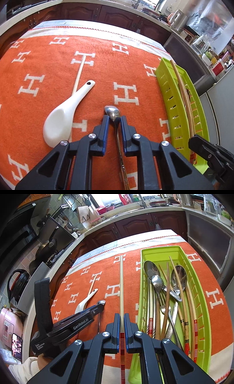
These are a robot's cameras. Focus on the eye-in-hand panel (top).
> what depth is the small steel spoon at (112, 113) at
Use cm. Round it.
Roughly 13 cm
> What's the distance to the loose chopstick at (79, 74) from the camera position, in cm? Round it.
Roughly 15 cm
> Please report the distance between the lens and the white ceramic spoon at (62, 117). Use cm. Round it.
Roughly 9 cm
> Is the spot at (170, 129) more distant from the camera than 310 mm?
Nope
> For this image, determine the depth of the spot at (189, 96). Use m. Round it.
Roughly 0.20 m
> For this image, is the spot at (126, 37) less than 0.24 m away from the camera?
Nope
